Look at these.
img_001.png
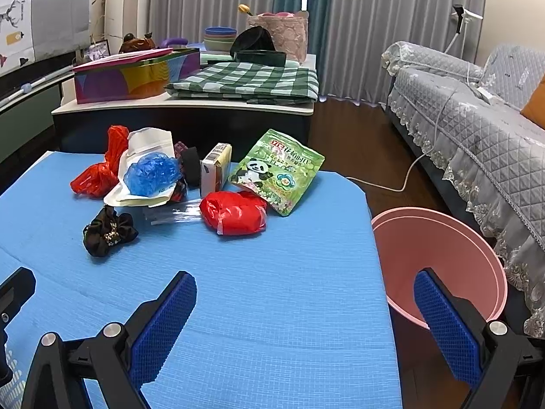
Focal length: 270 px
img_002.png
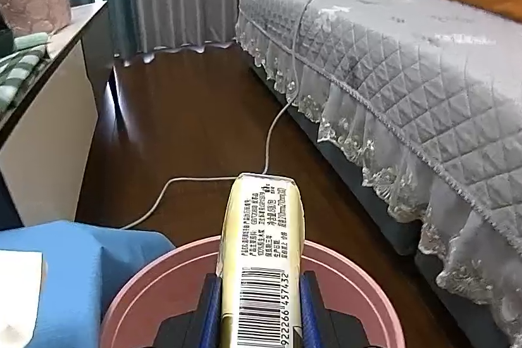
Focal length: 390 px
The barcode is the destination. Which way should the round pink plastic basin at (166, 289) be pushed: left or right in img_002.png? Right
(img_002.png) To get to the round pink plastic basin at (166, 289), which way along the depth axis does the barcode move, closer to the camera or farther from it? Farther
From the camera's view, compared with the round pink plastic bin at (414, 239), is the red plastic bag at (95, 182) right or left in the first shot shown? Left
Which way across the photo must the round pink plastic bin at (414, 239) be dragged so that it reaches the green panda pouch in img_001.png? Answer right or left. Left
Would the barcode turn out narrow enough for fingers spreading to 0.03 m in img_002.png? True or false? True
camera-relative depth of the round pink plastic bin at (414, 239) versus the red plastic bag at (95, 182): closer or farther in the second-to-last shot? Farther
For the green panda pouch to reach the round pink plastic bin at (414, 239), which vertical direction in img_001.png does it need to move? Down
